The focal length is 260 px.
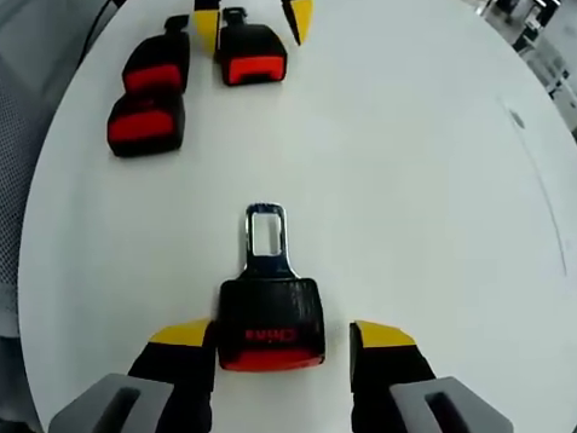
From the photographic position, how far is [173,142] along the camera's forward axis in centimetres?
15.0

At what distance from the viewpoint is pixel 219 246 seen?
147 millimetres

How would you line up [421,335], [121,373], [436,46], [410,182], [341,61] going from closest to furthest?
[121,373] < [421,335] < [410,182] < [341,61] < [436,46]

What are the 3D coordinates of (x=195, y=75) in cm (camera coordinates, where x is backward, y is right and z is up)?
(-19.1, -8.1, 12.4)

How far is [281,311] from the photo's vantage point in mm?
114

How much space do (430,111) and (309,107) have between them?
0.453 ft

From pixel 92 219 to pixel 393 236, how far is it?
8.15 inches

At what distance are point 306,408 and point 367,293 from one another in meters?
0.082

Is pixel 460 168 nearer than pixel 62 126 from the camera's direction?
No

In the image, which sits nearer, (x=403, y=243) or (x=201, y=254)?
(x=201, y=254)

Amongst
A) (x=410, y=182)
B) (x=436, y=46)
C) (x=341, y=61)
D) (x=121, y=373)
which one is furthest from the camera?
(x=436, y=46)

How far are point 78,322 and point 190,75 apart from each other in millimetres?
215

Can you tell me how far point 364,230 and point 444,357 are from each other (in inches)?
4.69

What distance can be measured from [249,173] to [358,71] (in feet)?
0.542

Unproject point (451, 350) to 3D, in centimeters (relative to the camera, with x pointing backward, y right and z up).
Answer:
(-14.6, 12.4, -10.3)

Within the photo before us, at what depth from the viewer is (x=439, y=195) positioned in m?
0.188

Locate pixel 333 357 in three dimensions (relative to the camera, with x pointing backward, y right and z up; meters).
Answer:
(-0.135, 0.028, -0.084)

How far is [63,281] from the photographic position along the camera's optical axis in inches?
4.65

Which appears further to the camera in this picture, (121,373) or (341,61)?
(341,61)

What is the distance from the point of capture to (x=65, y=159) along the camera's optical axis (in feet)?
0.475

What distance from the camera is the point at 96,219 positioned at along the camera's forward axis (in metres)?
0.137

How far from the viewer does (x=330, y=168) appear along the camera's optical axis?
0.178m

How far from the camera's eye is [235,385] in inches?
4.78
